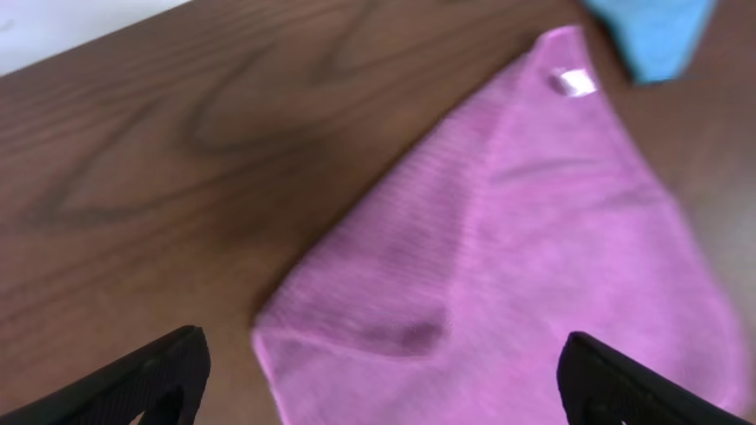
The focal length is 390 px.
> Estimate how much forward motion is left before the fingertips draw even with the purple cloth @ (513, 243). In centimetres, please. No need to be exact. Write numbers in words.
sixteen centimetres
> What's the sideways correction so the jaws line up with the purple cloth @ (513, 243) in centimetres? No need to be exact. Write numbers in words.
right: nine centimetres
